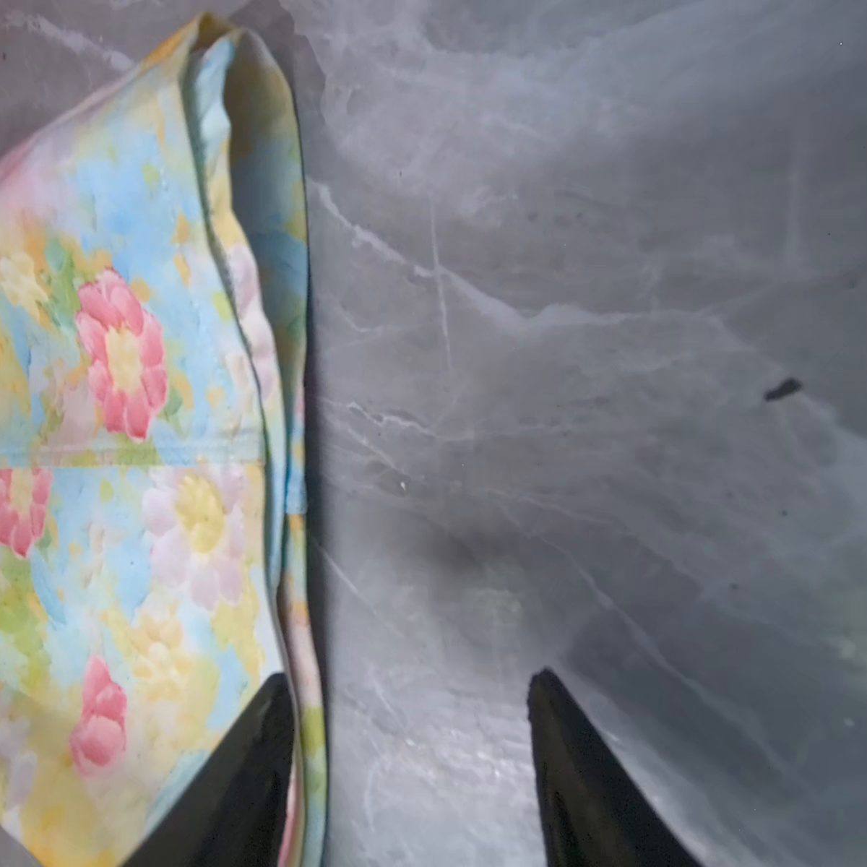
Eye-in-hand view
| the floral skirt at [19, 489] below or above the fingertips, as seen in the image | above |
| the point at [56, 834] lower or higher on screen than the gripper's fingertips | lower |
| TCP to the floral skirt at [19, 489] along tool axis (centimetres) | 10.8 |
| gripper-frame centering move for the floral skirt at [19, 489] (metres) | left 0.166, then down 0.027 |
